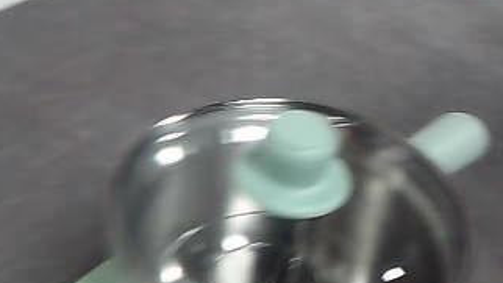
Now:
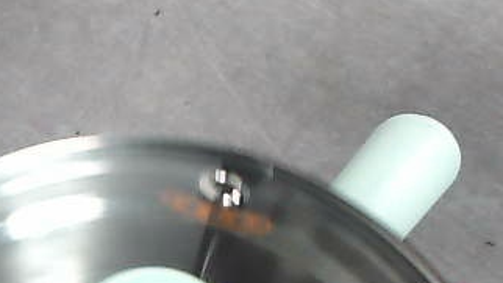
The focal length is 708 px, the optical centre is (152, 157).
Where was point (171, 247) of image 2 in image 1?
hidden
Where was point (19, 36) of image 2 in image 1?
[197, 77]
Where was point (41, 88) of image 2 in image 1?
hidden
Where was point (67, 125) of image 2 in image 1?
hidden
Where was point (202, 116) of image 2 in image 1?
hidden
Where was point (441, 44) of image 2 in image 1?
out of view
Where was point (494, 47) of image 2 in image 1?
out of view
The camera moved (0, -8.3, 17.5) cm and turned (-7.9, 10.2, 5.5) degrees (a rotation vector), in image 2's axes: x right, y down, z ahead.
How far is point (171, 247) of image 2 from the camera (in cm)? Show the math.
In image 1: hidden, so can't triangulate
Estimated depth ≈ 18.8 cm
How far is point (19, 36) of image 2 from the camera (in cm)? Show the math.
In image 1: (197, 77)
Lens distortion: small
With the camera's turn undone = (197, 77) rotated by (7.9, -10.2, -5.5) degrees = (57, -23)
Disparity in y = -23 - 36 = -59 px
Pixels from centre = -23 - 157 = -180 px
Depth = (focal length * move down - pixels from centre * move ahead) / disparity = (708 * (-8.3) - (-180) * 17.5) / (-59) = (-5876.4 - (-3150)) / (-59) = -2726.4 / (-59) = 46.2 cm
